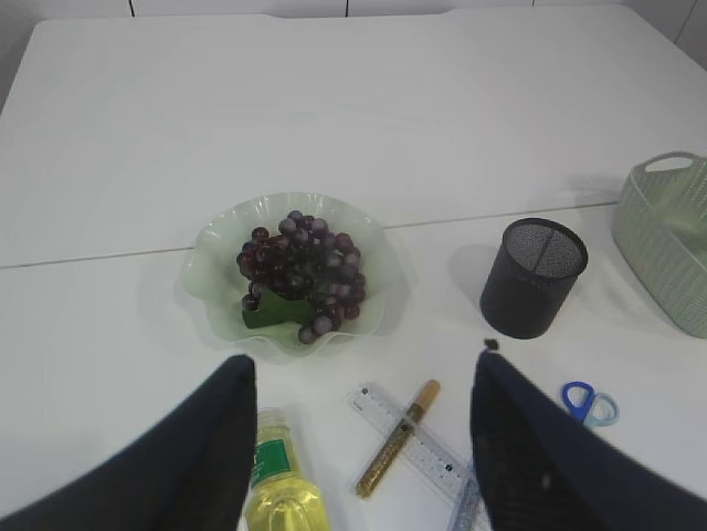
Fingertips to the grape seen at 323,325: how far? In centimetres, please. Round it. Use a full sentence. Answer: The distance separating the grape seen at 323,325 from the fingertips is 42 cm.
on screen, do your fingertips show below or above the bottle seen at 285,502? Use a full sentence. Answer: In the camera image, the fingertips are above the bottle seen at 285,502.
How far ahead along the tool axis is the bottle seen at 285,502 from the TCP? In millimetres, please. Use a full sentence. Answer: The forward offset of the bottle seen at 285,502 from the gripper's fingertips along the gripper's axis is 213 mm.
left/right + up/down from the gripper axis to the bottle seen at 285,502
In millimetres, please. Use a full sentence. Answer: To line the gripper up with the bottle seen at 285,502 in its own frame, it should move 55 mm to the left and 253 mm down.
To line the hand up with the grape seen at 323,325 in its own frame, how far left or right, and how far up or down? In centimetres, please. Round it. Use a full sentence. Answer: To line the gripper up with the grape seen at 323,325 in its own frame, it should move 4 cm to the left and 19 cm down.
